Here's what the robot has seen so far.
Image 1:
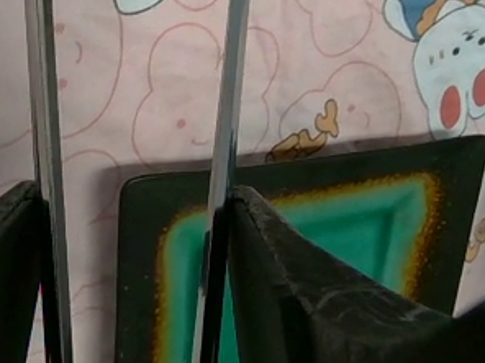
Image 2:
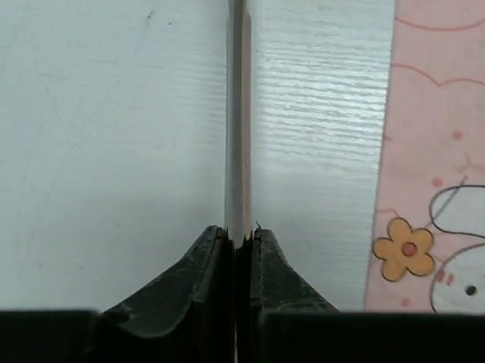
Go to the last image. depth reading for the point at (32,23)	7.7 inches
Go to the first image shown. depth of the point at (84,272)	10.5 inches
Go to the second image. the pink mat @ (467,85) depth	7.0 inches
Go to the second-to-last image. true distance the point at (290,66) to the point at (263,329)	8.1 inches
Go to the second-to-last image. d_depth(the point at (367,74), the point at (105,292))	1.7 inches
